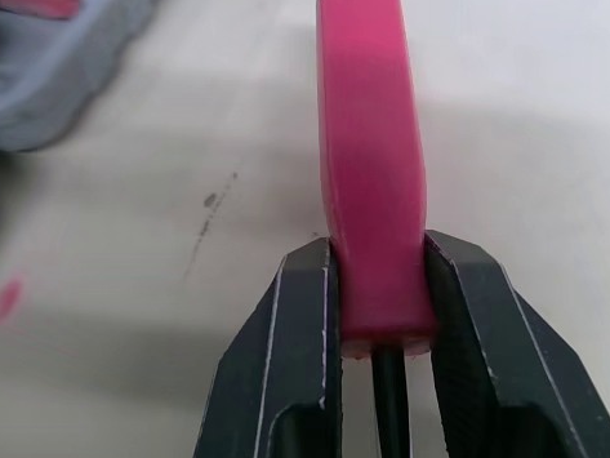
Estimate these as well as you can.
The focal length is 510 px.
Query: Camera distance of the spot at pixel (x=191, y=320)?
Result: approximately 114 mm
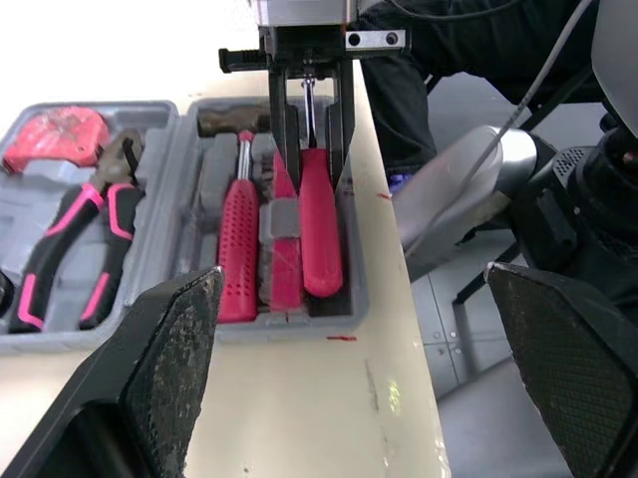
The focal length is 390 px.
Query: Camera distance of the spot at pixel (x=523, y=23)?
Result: approximately 761 mm
